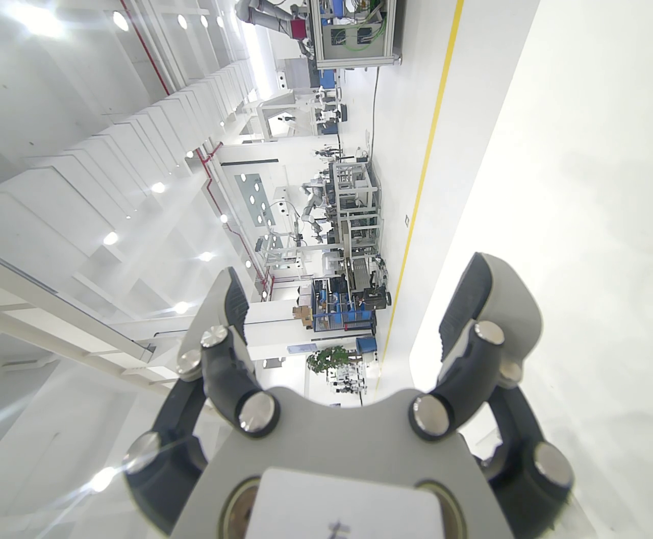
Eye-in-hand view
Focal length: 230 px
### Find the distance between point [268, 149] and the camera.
840 centimeters

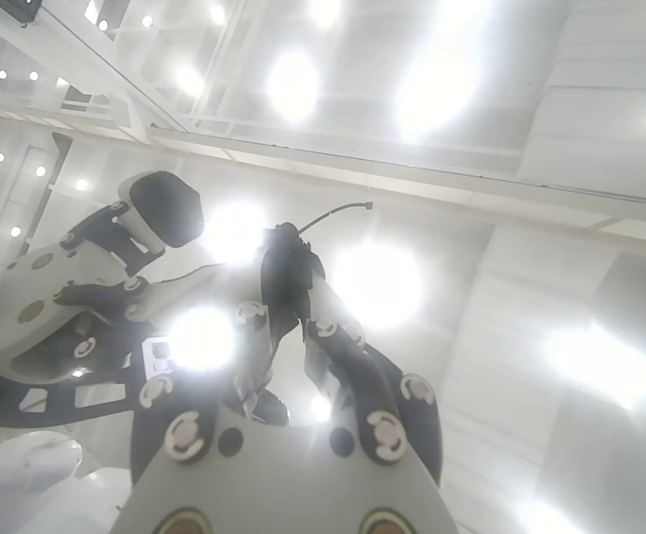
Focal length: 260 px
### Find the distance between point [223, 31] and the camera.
733 centimeters

